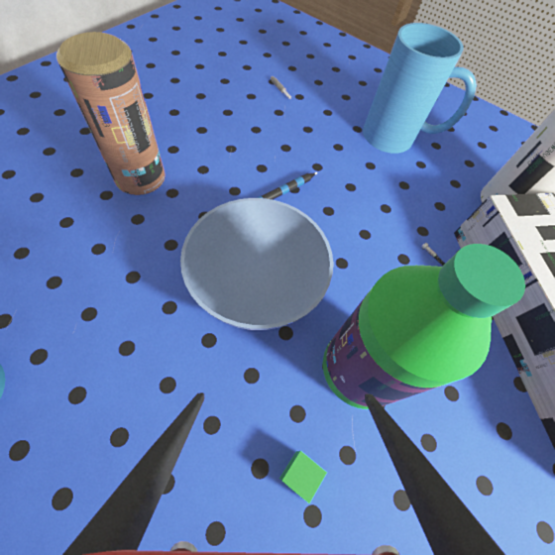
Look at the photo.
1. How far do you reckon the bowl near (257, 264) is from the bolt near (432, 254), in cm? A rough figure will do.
18 centimetres
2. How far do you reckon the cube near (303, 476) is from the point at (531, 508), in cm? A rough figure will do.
18 centimetres
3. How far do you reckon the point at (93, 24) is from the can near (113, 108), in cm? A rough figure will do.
43 centimetres
